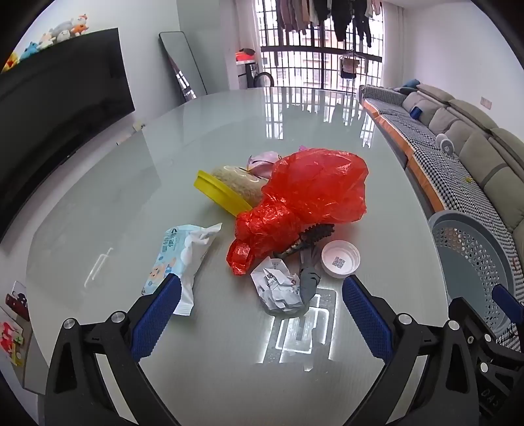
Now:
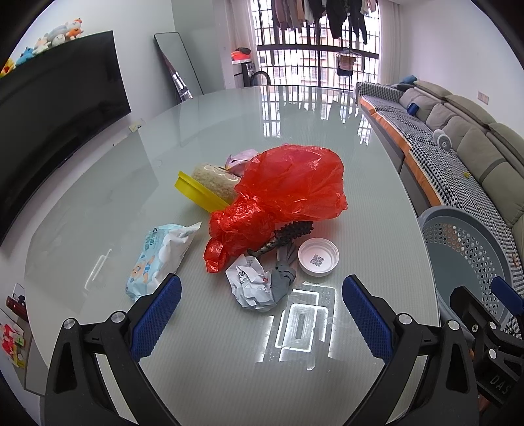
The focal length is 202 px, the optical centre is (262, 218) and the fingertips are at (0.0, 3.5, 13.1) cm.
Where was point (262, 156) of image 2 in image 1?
[291, 158]
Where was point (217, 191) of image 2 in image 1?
[239, 192]
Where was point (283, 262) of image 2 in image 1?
[308, 264]
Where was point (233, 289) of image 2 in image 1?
[260, 292]
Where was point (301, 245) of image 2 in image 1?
[324, 247]
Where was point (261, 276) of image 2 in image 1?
[290, 278]
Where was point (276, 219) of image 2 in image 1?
[302, 221]
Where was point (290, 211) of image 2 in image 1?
[321, 214]
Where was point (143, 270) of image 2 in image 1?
[163, 273]
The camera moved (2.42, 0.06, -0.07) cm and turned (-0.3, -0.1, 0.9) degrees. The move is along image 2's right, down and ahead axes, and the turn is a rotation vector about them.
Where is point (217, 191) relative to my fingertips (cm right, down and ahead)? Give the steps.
Same point in image 1: (239, 192)
Lens distortion: small
With the camera's turn undone = (239, 192) rotated by (0.3, 0.1, -0.9) degrees = (239, 191)
Disparity in x = 239 - 217 = 22 px
Pixels from centre = 239 - 262 = -23 px
Depth = (focal length · move right - pixels from centre · move ahead) / disparity = (202 · 2.42 - (-23) · (-0.07)) / 22 = (488.84 - 1.61) / 22 = 487.23 / 22 = 22.1 cm
Right of the camera = (x - centre x) · depth / focal length = (217 - 262) · 22.1 / 202 = -4.9 cm
Down from the camera = (y - centre y) · depth / focal length = (191 - 218) · 22.1 / 202 = -3.0 cm
Offset = (right, down, depth) - fingertips = (-4.9, -3.0, 22.1) - (0.0, 3.5, 13.1) = (-4.9, -6.5, 9.0) cm
Would closing now pinch that exact spot? no
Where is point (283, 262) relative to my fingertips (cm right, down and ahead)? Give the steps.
Same point in image 1: (308, 264)
Lens distortion: small
With the camera's turn undone = (308, 264) rotated by (0.3, 0.1, -0.9) degrees = (309, 262)
Disparity in x = 309 - 283 = 26 px
Pixels from centre = 309 - 262 = 47 px
Depth = (focal length · move right - pixels from centre · move ahead) / disparity = (202 · 2.42 - 47 · (-0.07)) / 26 = (488.84 - (-3.29)) / 26 = 492.13 / 26 = 18.9 cm
Right of the camera = (x - centre x) · depth / focal length = (283 - 262) · 18.9 / 202 = 2.0 cm
Down from the camera = (y - centre y) · depth / focal length = (262 - 218) · 18.9 / 202 = 4.1 cm
Offset = (right, down, depth) - fingertips = (2.0, 4.1, 18.9) - (0.0, 3.5, 13.1) = (2.0, 0.6, 5.8) cm
Would closing now pinch that exact spot? no
